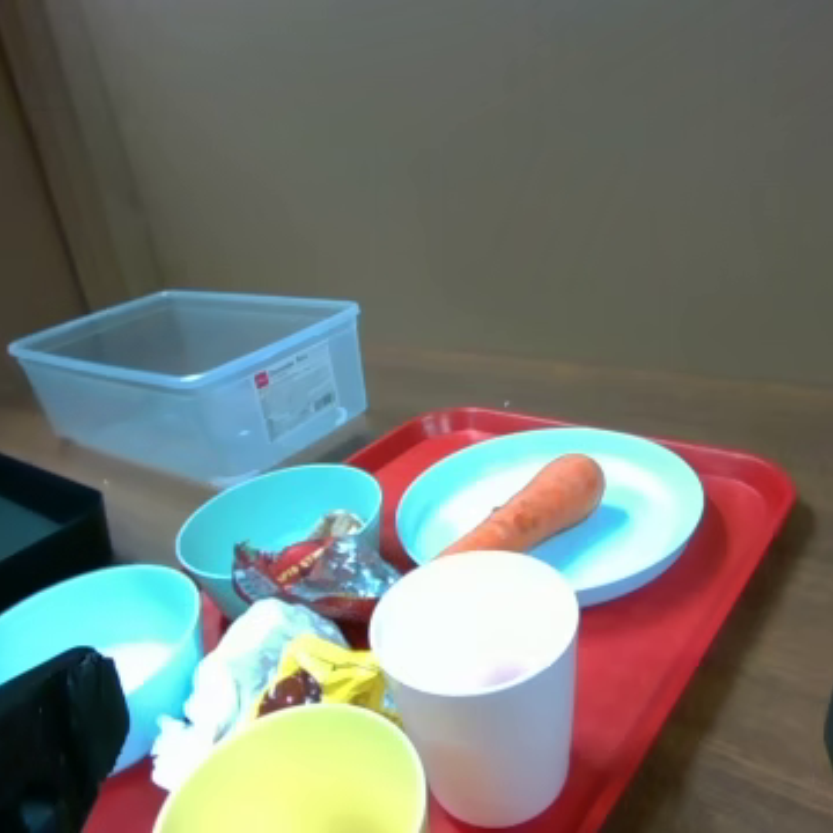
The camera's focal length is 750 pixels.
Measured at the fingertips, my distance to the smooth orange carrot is 33.1 cm.
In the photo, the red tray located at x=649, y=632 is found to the right of the gripper.
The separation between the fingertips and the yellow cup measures 17.3 cm.
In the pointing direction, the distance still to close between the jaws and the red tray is 22.0 cm.
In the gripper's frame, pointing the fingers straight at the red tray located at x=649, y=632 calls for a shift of 8.7 cm to the right and 18.0 cm down.
